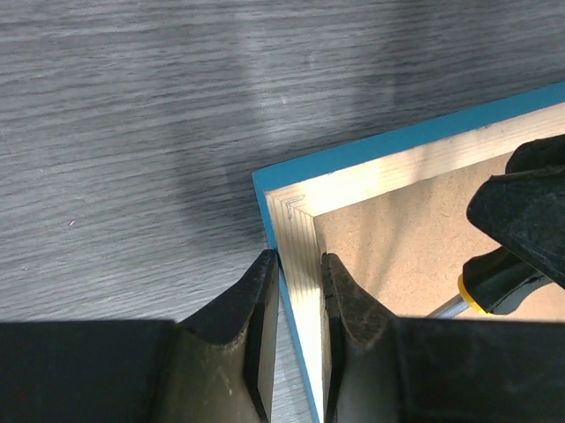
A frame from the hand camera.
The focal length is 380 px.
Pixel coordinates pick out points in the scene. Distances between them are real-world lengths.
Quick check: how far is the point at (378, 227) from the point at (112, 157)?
10.4 cm

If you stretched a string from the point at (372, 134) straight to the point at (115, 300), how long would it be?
11.8 cm

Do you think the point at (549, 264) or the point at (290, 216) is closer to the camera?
The point at (549, 264)

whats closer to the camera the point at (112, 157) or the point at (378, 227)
The point at (112, 157)

